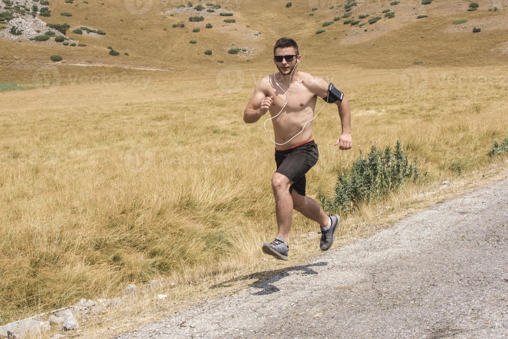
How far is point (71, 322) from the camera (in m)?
4.270
